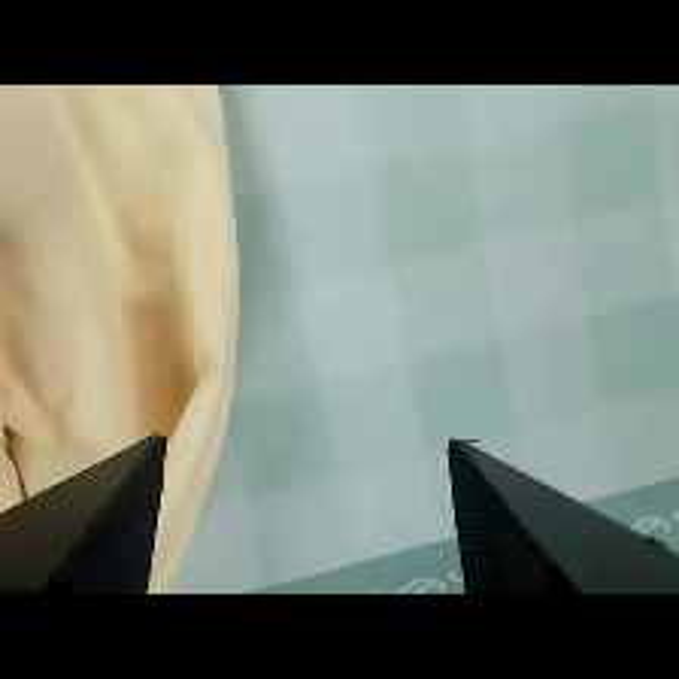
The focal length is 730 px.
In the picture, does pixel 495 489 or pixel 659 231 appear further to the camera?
pixel 659 231

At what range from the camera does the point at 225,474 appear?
296 millimetres

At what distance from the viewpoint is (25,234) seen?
27.3 centimetres

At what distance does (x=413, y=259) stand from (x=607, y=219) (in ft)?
0.27

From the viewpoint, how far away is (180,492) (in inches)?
11.46

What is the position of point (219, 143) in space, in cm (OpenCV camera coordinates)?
(-3.6, -7.8, 27.3)

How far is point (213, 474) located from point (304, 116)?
0.477 ft

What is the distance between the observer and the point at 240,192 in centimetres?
28.0

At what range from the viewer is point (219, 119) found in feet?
0.89

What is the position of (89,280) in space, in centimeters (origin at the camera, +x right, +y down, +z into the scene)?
(-8.6, -2.7, 27.7)

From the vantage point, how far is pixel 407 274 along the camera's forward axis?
0.958ft

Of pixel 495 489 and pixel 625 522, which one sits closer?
pixel 495 489

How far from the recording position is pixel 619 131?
0.29 metres

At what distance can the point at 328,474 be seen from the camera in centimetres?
30.0

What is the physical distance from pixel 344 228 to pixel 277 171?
0.03m

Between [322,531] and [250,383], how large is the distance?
0.229ft

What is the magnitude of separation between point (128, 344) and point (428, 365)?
0.12 metres

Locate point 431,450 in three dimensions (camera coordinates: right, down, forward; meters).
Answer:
(0.048, 0.041, 0.303)

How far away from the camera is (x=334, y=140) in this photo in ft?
0.92

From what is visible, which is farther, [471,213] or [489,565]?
[471,213]

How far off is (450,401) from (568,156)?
0.359 ft
